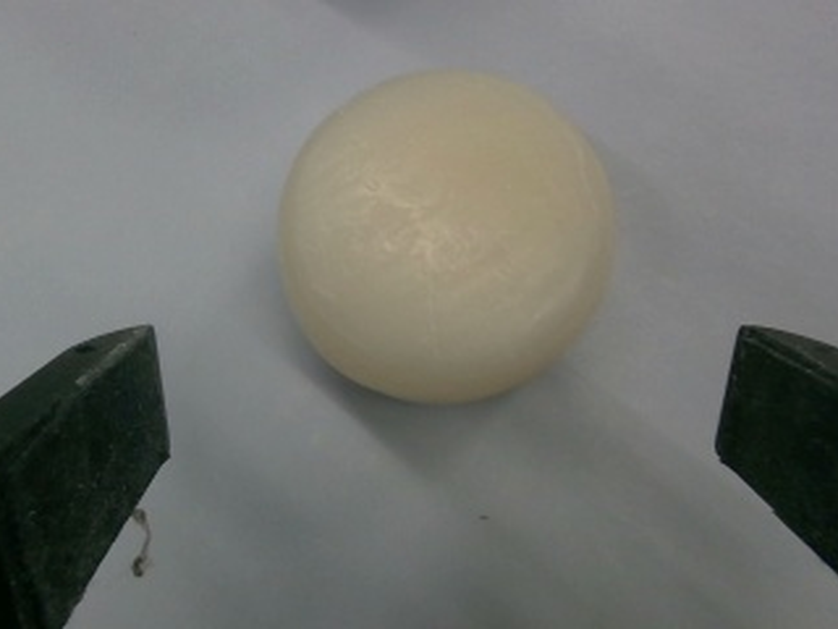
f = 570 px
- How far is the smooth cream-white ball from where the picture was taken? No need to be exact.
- Around 10 cm.
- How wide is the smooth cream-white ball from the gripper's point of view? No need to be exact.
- Approximately 6 cm.
